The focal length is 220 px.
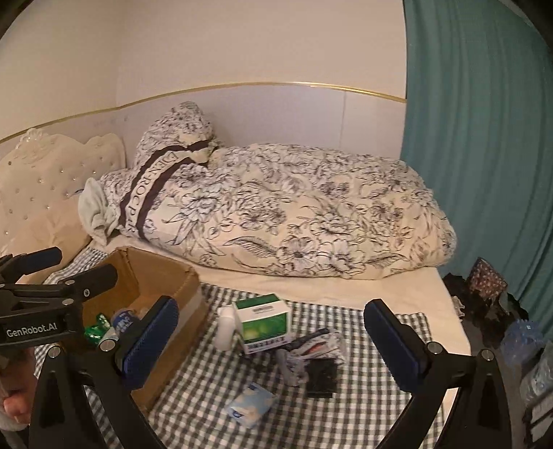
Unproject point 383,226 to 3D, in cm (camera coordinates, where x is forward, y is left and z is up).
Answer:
(57.4, -29.9, -0.4)

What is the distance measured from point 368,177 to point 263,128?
723mm

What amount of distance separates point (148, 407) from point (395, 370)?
0.383 meters

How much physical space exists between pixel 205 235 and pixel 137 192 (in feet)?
0.900

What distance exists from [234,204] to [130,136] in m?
1.478

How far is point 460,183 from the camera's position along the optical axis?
1006 millimetres

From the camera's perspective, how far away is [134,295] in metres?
0.457

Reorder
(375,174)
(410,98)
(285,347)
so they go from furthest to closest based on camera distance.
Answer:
(410,98)
(375,174)
(285,347)

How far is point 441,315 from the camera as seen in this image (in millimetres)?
418

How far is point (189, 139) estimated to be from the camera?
81.9 cm

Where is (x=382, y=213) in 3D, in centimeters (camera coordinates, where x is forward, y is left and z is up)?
(59.0, -30.2, 3.3)

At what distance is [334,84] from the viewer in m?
0.970

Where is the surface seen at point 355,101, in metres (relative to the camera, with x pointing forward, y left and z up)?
(0.981, -0.408, 0.641)

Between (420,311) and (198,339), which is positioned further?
(420,311)

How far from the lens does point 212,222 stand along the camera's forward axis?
1.889 ft

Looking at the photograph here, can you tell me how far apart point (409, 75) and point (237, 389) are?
1.422 meters

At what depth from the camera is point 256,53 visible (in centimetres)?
97.9

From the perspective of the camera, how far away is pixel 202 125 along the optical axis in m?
0.927

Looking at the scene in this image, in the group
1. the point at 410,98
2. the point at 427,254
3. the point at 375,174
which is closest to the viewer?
the point at 427,254

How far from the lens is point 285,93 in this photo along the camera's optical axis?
1.058 m

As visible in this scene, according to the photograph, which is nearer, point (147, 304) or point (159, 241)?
point (147, 304)

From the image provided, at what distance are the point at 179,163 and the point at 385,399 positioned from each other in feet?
2.756
